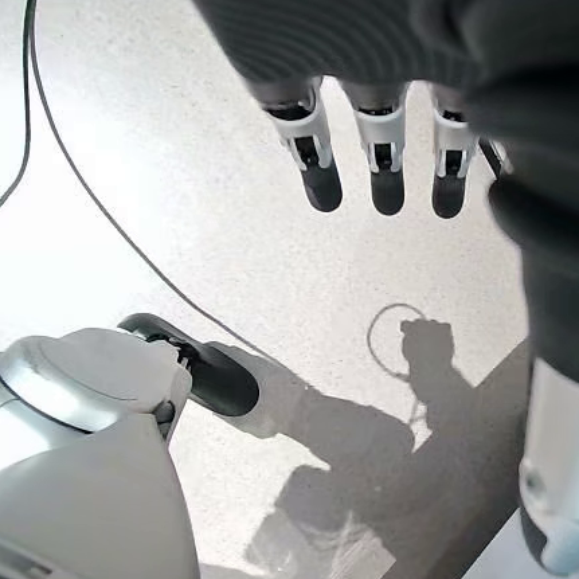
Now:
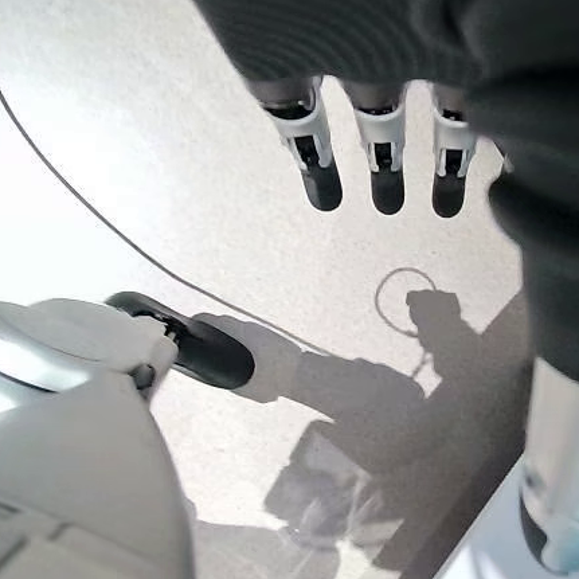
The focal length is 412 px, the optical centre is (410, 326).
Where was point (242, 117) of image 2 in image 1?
[275, 159]
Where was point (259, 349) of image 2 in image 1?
[265, 379]
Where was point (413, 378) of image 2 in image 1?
[407, 424]
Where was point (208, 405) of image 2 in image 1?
[208, 430]
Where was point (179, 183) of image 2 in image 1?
[208, 214]
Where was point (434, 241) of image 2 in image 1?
[444, 288]
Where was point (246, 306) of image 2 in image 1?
[257, 338]
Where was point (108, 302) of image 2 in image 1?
[125, 325]
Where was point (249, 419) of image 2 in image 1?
[245, 449]
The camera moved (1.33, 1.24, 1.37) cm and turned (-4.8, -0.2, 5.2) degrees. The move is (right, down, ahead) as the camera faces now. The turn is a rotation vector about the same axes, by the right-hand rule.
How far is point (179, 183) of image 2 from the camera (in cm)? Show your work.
In image 1: (208, 214)
Lens distortion: small
With the camera's turn undone = (208, 214) rotated by (4.8, 0.2, -5.2) degrees = (194, 196)
Shift in x = 194 - 179 = 15 px
Pixels from centre = 194 - 410 = -216 px
Depth = (focal length * move right - pixels from centre * move ahead) / shift = (412 * 1.33 - (-216) * 1.37) / 15 = (547.96 - (-295.92)) / 15 = 843.88 / 15 = 56.3 cm
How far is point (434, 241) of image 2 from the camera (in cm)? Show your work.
In image 1: (444, 288)
Lens distortion: small
With the camera's turn undone = (444, 288) rotated by (4.8, 0.2, -5.2) degrees = (441, 250)
Shift in y = 250 - 241 = 9 px, too small to triangulate
Estimated depth ~ 69.6 cm
